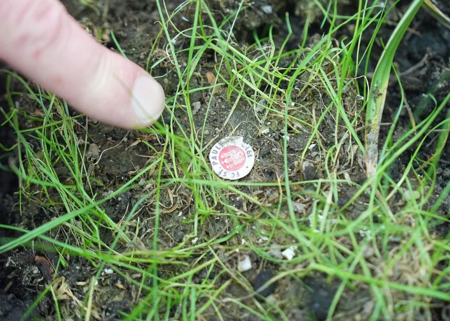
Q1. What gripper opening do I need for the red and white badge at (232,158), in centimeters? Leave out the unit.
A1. 1.5

